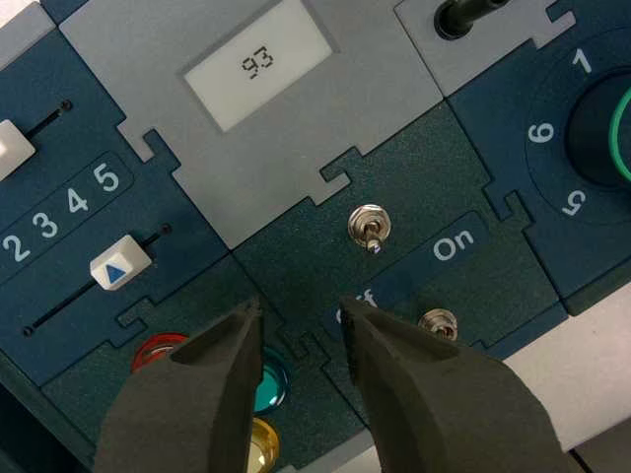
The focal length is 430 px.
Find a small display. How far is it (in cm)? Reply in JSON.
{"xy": [280, 46], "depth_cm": 14.8}
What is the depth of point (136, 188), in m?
0.156
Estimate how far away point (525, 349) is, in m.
0.278
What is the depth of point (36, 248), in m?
0.159
